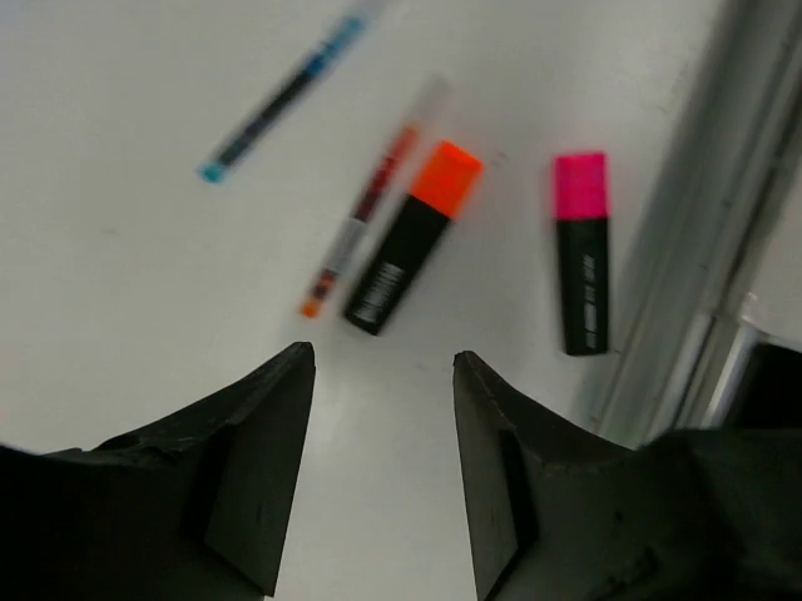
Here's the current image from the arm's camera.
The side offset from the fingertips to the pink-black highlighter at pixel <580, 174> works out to 9.5 cm to the right.
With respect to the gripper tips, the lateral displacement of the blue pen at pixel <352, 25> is 2.0 cm to the left.
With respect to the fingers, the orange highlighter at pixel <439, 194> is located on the right.
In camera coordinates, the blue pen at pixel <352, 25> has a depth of 24.8 cm.
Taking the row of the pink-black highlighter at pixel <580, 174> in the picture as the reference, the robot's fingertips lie below it.
